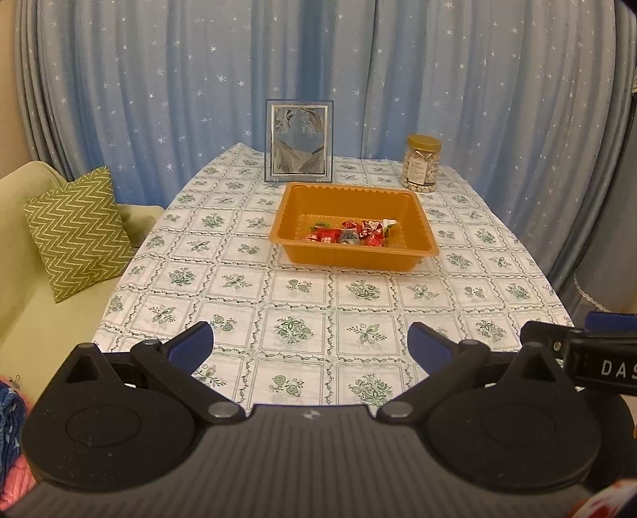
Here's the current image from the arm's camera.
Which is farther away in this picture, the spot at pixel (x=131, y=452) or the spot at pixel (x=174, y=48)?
The spot at pixel (x=174, y=48)
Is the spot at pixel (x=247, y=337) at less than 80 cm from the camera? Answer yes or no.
Yes
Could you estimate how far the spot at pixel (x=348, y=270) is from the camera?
50.5 cm
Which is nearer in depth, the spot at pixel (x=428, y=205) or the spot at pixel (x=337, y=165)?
The spot at pixel (x=428, y=205)
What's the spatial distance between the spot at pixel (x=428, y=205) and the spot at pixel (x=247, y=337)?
54.7 cm
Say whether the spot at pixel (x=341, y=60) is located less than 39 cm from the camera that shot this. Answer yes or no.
No
